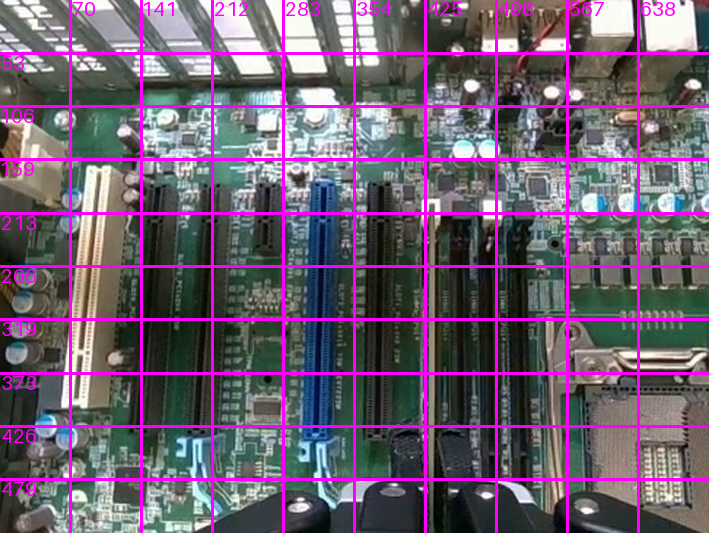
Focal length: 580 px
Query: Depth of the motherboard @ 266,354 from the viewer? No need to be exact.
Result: 0.21 meters.
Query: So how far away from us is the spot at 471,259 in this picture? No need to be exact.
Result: 0.20 meters.
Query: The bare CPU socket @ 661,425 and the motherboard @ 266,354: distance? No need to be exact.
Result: 0.14 meters.
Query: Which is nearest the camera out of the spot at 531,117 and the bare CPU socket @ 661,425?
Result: The bare CPU socket @ 661,425.
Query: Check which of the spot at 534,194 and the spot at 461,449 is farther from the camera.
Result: The spot at 534,194.
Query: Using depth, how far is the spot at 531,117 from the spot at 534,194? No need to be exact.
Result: 0.03 meters.
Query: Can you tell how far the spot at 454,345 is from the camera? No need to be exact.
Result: 0.20 meters.
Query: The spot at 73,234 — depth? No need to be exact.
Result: 0.22 meters.
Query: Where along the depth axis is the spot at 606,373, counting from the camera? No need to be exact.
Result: 0.19 meters.
